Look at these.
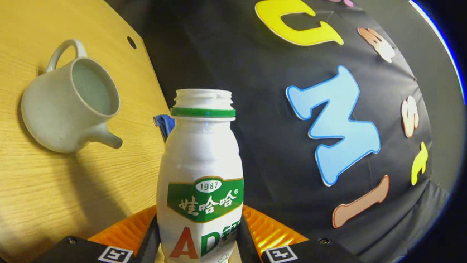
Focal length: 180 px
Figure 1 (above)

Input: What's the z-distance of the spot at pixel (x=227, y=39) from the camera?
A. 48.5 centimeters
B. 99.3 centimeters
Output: A.
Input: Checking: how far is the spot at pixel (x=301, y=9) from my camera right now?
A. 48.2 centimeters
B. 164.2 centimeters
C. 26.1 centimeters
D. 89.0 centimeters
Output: A.
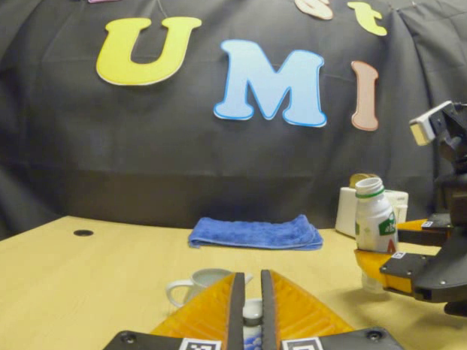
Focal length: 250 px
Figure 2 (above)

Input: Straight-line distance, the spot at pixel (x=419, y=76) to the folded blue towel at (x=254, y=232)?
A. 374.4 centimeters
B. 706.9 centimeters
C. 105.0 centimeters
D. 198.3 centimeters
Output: C.
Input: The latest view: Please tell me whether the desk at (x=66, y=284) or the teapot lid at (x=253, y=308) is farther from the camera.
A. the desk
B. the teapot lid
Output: A.
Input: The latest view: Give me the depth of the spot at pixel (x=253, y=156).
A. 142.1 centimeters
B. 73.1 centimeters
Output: B.
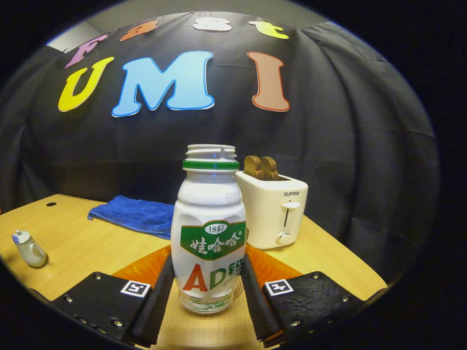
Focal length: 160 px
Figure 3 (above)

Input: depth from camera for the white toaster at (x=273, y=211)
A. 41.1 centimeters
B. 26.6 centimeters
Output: B.
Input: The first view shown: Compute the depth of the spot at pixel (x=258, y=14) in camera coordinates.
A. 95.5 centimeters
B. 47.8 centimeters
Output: B.
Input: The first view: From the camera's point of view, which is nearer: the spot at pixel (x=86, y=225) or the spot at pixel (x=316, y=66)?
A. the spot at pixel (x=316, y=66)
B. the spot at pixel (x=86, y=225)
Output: B.
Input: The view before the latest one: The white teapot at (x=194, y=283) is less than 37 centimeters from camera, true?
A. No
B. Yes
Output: B.
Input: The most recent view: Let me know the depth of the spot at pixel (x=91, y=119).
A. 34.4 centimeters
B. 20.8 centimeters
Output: A.
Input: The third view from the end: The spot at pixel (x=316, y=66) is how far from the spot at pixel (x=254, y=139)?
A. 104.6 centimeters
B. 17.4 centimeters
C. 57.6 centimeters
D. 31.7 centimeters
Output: D.
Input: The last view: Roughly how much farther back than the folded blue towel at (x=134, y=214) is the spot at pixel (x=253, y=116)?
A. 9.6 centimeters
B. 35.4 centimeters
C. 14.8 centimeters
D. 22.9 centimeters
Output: A.
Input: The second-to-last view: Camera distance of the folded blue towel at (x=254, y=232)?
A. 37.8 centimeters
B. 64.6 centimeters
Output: B.
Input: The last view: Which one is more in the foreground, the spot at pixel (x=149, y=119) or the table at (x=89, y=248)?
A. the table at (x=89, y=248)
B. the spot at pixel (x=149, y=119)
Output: A.
